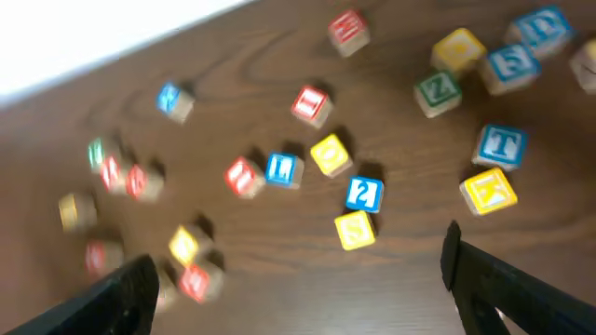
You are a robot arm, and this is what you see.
Depth of point (146, 275) from the viewer? Tell me briefly. About 8.2 cm from the camera.
Point (365, 91) and the yellow cube near (328, 154): distance? Tell me briefly. Somewhere around 8.9 cm.
Can you tell how far point (247, 114) is from the camera? Tell me briefly. Roughly 37.7 cm from the viewpoint.
Compare point (72, 135) with the yellow cube near (328, 154): which one is closer to the camera? Tell me briefly. Going with the yellow cube near (328, 154).
